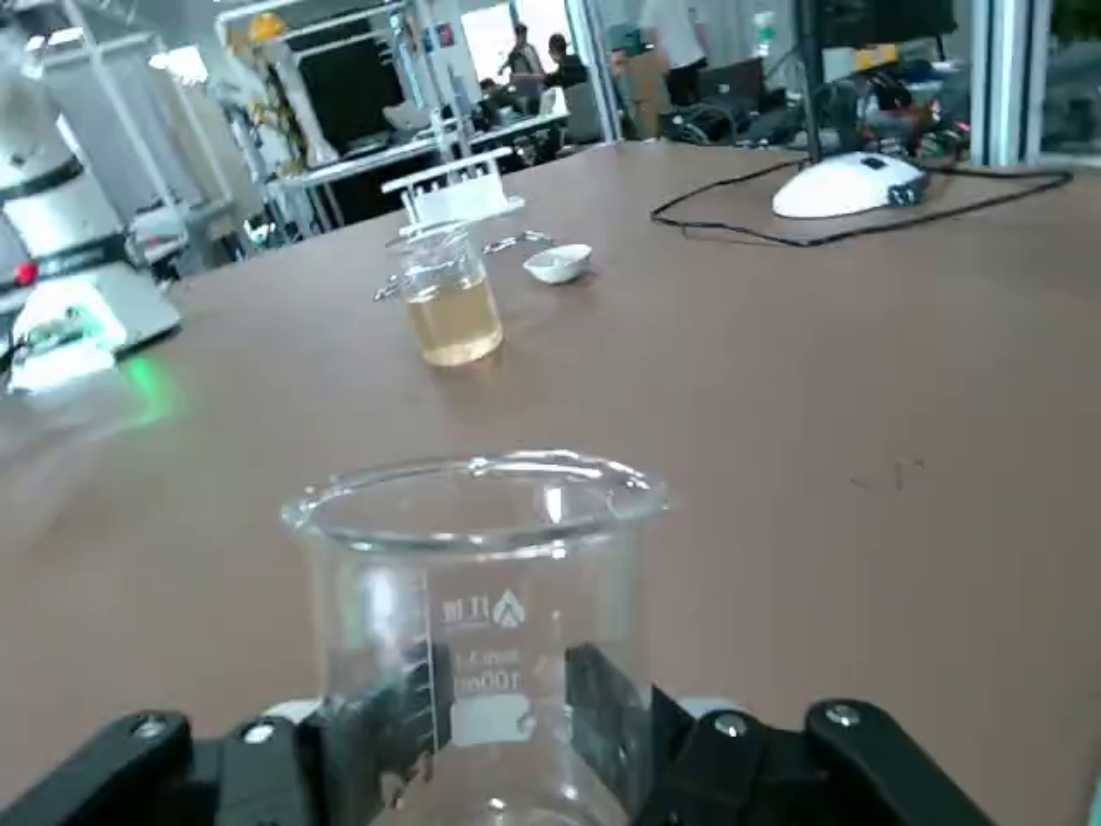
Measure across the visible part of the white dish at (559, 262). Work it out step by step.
Physical size ≈ 6.0 cm
Edges: (528, 271), (588, 259)
Size in the image = √((588 − 528)² + (271 − 259)²) = 61 px
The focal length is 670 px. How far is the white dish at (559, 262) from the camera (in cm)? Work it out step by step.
Depth = focal length × physical size / size in the image = 670 × 6.0 / 61 = 65.9 cm
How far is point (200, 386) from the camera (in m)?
0.689
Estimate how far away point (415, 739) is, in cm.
9.9
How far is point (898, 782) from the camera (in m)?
0.084
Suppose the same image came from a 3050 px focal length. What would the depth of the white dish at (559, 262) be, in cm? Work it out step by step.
Depth = focal length × physical size / size in the image = 3050 × 6.0 / 61 = 300.0 cm
